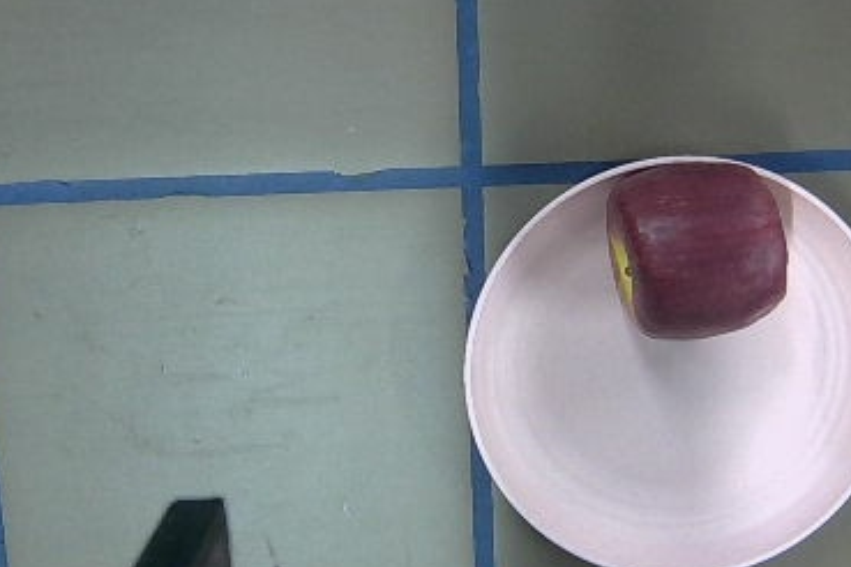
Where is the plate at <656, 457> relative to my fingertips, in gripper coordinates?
2.7 inches right, then 5.1 inches down, then 13.6 inches forward
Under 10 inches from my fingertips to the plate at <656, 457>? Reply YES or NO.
NO
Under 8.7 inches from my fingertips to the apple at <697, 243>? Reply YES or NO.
NO
